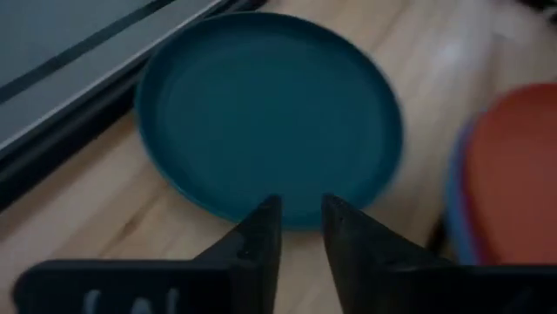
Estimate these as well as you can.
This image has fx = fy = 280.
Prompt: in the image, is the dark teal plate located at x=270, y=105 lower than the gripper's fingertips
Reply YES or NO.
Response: NO

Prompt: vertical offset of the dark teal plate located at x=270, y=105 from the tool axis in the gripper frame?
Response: up by 2.1 centimeters

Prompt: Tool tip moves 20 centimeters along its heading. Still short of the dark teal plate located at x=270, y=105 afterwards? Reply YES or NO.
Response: NO

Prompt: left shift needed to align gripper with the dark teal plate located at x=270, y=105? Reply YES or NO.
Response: YES

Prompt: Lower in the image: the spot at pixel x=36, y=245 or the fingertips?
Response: the spot at pixel x=36, y=245

